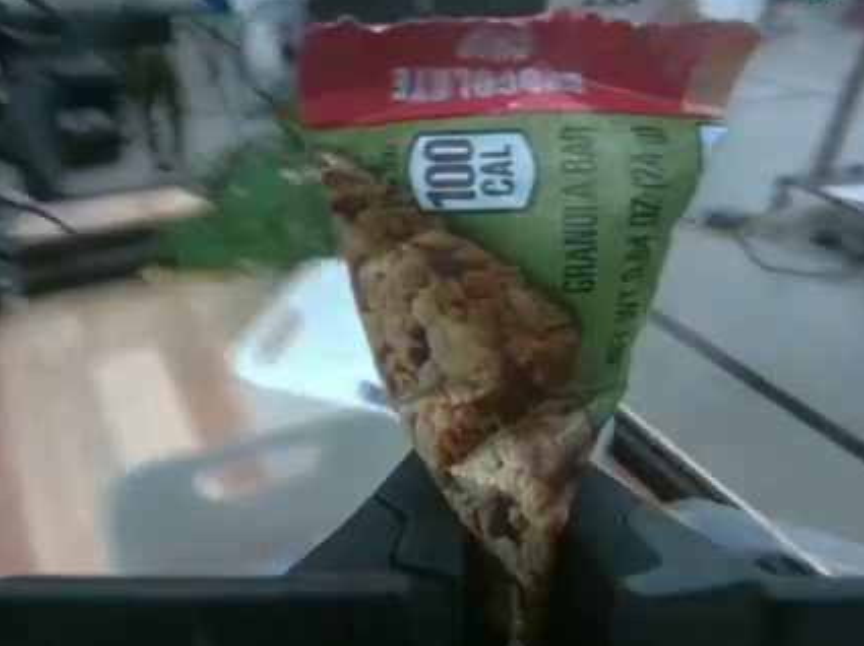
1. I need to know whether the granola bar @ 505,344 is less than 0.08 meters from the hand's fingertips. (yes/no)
Yes
